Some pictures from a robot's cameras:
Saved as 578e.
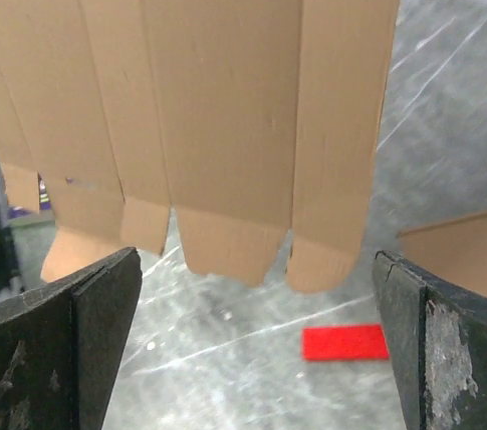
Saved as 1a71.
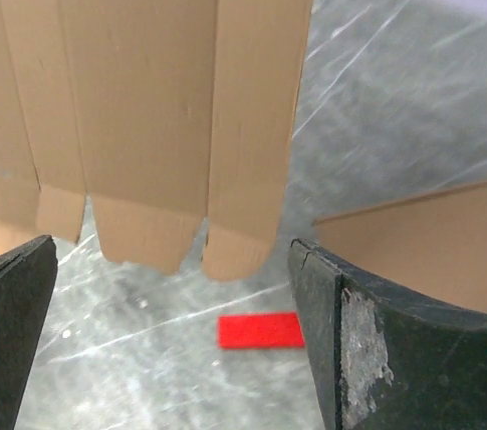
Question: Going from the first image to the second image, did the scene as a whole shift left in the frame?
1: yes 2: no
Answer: 1

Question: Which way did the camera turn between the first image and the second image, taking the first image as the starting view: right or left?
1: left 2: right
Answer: 2

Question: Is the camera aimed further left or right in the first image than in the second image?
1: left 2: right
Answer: 1

